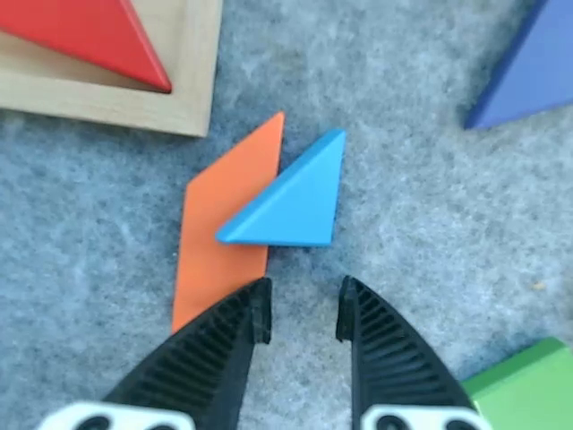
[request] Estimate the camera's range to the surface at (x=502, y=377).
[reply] 0.125 metres
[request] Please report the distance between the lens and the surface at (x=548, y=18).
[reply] 0.111 metres
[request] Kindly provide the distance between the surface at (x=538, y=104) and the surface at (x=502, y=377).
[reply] 0.082 metres
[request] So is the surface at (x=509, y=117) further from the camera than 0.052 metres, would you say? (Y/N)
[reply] Y
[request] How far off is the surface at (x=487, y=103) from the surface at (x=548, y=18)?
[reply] 0.028 metres
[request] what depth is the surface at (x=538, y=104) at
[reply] 0.113 metres
